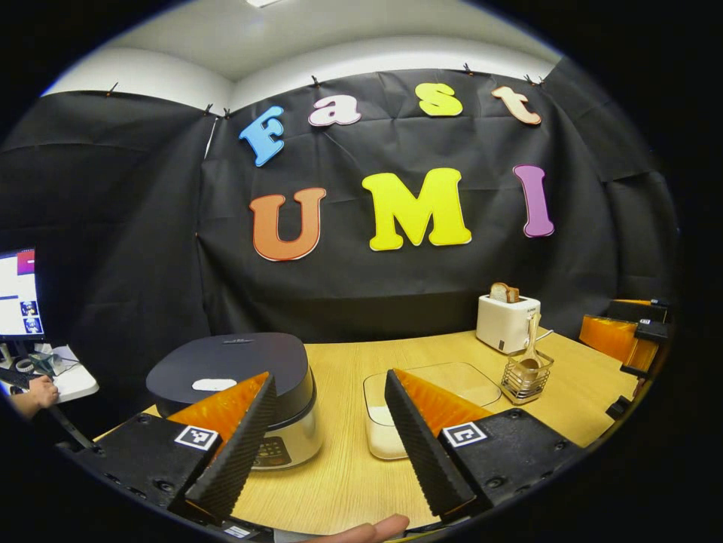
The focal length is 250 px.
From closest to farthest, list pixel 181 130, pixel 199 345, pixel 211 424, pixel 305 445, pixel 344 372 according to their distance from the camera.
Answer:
1. pixel 211 424
2. pixel 305 445
3. pixel 199 345
4. pixel 344 372
5. pixel 181 130

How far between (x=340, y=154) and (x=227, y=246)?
581 mm

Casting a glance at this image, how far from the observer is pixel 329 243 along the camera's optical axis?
2.576 feet

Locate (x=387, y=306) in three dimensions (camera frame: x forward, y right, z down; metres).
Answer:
(0.765, 0.086, 0.128)

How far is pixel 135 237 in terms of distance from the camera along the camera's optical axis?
579mm

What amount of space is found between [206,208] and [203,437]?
104.8 cm

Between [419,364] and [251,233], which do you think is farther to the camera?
[251,233]

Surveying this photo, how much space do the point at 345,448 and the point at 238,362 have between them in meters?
0.214

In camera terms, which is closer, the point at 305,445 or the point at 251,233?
the point at 305,445

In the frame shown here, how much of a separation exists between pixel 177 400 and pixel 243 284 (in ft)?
2.394

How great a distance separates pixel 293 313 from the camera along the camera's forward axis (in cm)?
80.0

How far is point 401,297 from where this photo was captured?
75.4 cm

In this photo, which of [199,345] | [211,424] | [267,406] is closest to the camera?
[211,424]

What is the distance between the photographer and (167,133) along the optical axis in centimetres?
62.0

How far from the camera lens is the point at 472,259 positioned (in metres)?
0.700

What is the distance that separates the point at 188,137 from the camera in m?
0.733

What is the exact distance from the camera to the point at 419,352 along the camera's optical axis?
0.635m

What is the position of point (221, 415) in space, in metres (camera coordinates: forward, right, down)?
(0.079, -0.063, 0.078)

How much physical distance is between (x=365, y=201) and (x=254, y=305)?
0.575 metres

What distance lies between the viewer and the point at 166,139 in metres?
0.627

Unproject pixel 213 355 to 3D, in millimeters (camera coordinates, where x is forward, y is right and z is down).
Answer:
(250, -189, 126)

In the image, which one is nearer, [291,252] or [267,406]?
[267,406]

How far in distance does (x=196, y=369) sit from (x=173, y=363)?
0.046 metres
